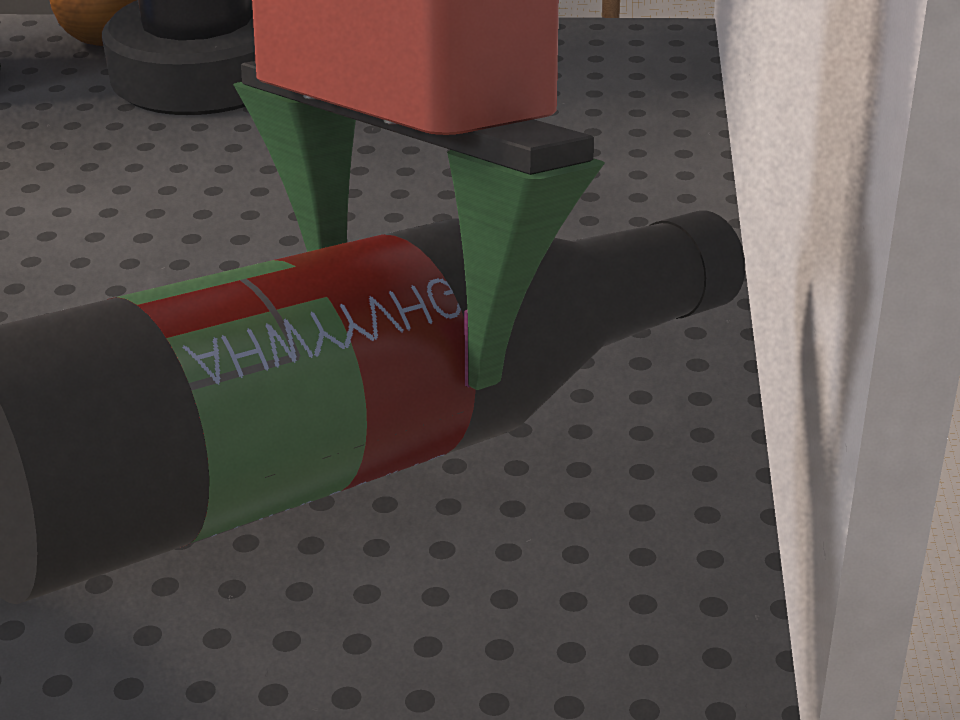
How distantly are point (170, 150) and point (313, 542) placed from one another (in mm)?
318

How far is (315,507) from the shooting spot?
54.3 centimetres

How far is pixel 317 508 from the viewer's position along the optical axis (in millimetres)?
542

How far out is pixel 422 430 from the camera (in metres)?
0.370

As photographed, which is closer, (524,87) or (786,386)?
(524,87)

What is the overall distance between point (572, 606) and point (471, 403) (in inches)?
5.69

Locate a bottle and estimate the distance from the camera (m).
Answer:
(297, 383), 0.343 m

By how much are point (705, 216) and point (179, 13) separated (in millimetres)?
432

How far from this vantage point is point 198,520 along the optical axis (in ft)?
1.107

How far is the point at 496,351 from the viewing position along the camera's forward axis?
0.366 metres

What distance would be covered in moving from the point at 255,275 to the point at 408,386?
0.147 feet

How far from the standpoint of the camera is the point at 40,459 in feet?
1.006

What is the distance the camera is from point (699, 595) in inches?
19.72

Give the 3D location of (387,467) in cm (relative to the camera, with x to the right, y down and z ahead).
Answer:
(-2.3, 2.6, 37.3)

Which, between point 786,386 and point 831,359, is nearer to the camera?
point 831,359

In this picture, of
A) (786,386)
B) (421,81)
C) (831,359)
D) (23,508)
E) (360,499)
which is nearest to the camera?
(23,508)

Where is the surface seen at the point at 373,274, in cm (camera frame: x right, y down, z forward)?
(-2.6, -2.1, 36.6)

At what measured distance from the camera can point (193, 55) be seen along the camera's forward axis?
0.789 meters
